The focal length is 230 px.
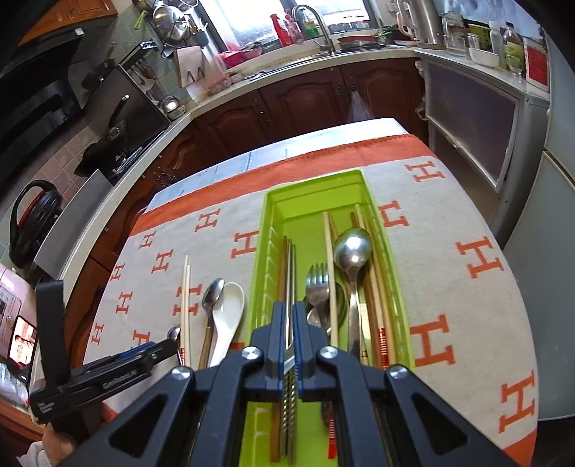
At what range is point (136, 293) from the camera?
320 millimetres

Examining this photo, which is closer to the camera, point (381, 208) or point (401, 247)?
point (401, 247)

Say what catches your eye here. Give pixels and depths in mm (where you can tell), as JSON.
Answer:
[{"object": "green tray", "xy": [275, 217], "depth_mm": 271}, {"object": "rice cooker", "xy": [6, 309]}, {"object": "steel spoon", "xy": [353, 250], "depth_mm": 207}, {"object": "counter", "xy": [286, 66]}, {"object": "fork", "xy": [318, 287], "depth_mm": 192}]

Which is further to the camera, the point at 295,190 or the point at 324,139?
the point at 324,139

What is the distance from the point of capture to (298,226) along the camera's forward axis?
0.279m

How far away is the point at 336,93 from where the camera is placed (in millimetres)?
845

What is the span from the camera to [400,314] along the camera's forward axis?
131 mm

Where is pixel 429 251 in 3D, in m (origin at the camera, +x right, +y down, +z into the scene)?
(0.144, 0.016, 0.197)

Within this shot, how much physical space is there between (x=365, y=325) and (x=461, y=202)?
0.196 metres

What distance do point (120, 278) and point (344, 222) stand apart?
444 millimetres

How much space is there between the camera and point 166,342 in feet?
0.631

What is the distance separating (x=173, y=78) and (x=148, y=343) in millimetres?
1283

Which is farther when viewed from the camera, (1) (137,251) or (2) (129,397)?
(1) (137,251)

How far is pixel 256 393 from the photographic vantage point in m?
0.063

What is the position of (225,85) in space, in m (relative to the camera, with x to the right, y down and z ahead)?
(-0.361, -0.877, 1.086)

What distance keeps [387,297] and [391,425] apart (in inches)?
5.46

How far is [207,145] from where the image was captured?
3.436 ft

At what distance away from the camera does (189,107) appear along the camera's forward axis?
103.2 cm
